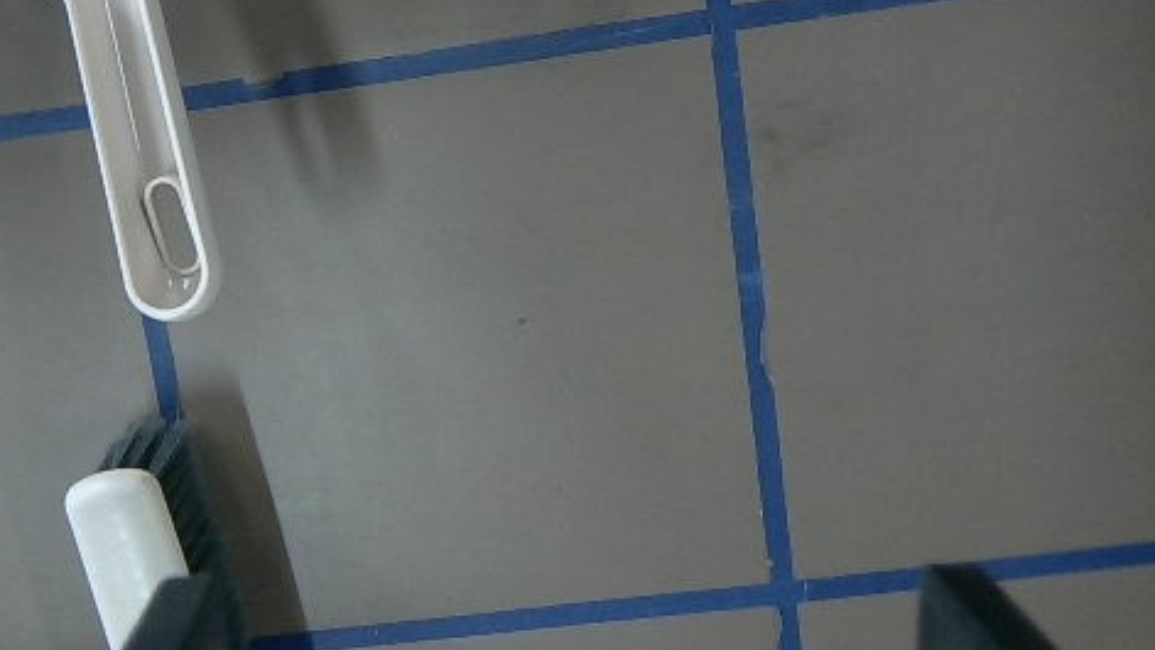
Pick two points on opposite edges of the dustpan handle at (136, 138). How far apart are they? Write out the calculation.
Real span ≈ 3.0 cm
Edge pixels: (97, 148), (188, 127)
Apparent span = √((188 - 97)² + (148 - 127)²) = 93 px
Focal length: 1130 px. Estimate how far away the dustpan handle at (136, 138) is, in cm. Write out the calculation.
Depth = focal length · real span / apparent span = 1130 · 3.0 / 93 = 36.5 cm
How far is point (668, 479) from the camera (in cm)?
46.7
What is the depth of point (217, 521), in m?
0.479
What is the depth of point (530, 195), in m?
0.453
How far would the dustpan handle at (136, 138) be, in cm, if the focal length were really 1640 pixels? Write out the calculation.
Depth = focal length · real span / apparent span = 1640 · 3.0 / 93 = 52.9 cm
